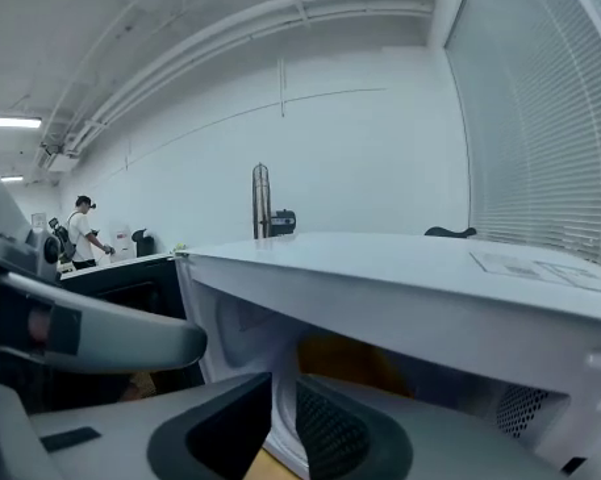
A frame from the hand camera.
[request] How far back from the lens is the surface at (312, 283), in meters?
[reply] 0.091
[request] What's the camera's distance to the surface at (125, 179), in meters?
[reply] 2.257
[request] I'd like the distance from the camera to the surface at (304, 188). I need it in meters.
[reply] 1.618
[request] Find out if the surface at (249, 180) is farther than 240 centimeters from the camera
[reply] no
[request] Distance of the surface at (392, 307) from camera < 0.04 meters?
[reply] no
